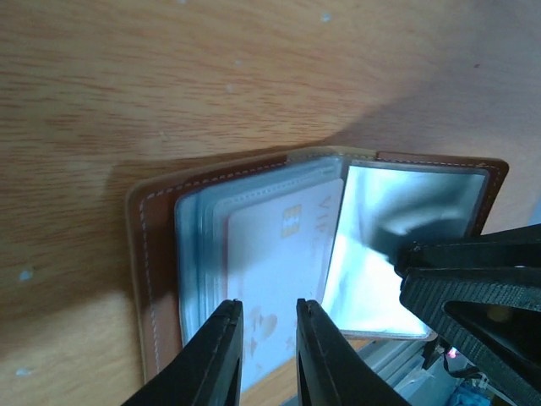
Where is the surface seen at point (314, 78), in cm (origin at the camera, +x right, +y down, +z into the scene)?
(1.7, -4.3, 11.6)

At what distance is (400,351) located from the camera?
0.33 metres

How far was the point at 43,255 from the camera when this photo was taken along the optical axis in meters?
0.08

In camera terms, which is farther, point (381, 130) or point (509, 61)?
point (509, 61)

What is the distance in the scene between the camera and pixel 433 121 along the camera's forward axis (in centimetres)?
19.1

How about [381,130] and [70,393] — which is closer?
[70,393]

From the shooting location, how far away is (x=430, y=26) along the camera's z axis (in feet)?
0.50

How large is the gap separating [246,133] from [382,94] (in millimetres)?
76

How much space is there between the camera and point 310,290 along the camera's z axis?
14.3cm

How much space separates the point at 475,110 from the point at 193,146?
21.7 centimetres

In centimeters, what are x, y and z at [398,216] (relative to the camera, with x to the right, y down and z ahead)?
(5.6, 0.7, 14.0)

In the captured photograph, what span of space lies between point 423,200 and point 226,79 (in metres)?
0.10

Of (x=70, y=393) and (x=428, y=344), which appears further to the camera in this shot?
(x=428, y=344)

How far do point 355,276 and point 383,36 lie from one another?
10.3cm

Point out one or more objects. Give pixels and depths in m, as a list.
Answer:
- bench (170,68): 0.083 m
- holder (153,271): 0.096 m

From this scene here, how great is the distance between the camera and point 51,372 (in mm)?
92

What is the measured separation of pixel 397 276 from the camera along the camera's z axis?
15.3 cm

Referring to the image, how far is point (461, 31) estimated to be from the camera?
174mm
